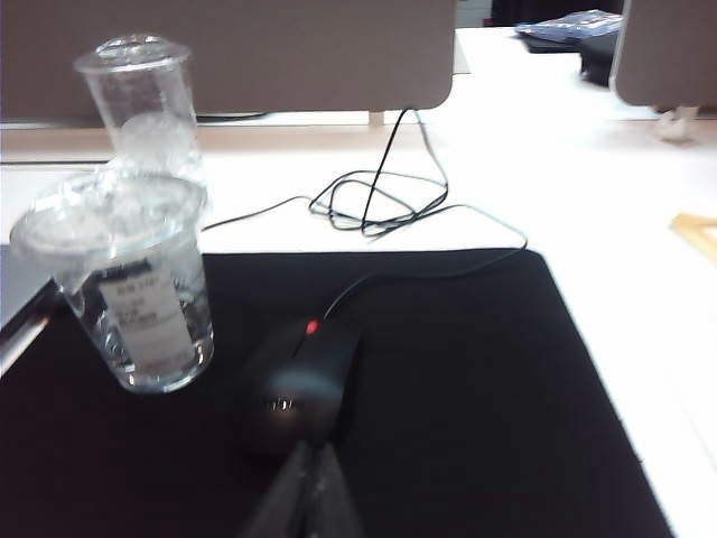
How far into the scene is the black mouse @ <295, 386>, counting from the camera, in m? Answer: 0.262 m.
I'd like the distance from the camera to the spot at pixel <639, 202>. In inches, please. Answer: 18.8 in.
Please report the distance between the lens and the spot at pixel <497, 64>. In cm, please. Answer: 95.1 cm.
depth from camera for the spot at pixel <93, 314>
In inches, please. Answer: 10.2 in.
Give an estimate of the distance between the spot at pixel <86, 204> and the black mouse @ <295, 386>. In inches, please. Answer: 5.6 in.
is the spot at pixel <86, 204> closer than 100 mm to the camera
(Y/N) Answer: N.
